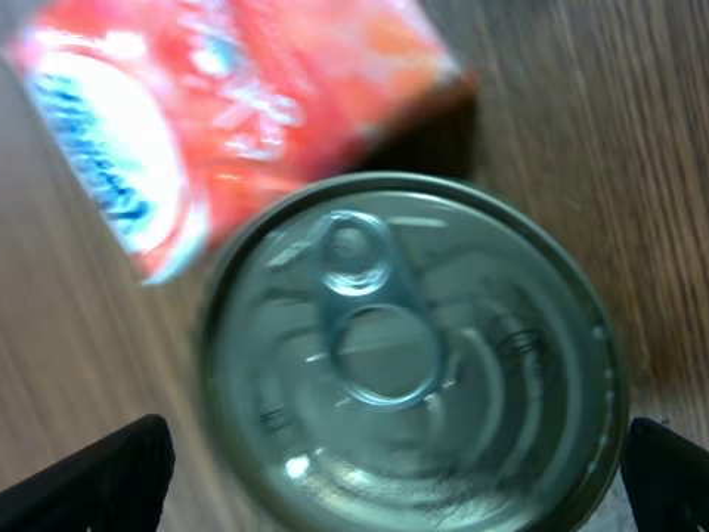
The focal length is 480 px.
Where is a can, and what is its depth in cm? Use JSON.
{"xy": [417, 386], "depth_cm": 8.3}
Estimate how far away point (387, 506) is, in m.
0.089
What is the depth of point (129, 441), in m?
0.081
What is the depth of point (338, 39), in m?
0.075
